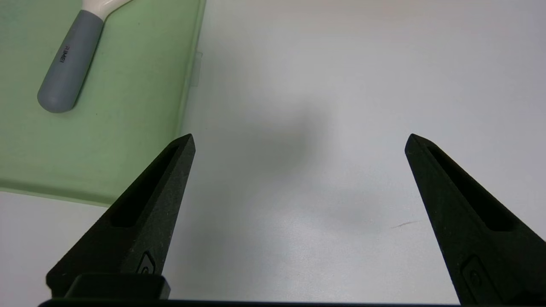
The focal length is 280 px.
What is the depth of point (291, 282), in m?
0.228
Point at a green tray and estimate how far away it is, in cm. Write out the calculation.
Position in the image: (76, 154)
Edge pixels: (102, 32), (102, 205)
Apparent span = 205 − 32 = 173 px
Real span ≈ 14.8 cm
Depth = focal length × real span ÷ apparent span = 280 × 14.8 ÷ 173 = 24.0 cm
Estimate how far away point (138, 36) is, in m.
0.239
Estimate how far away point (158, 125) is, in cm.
23.3
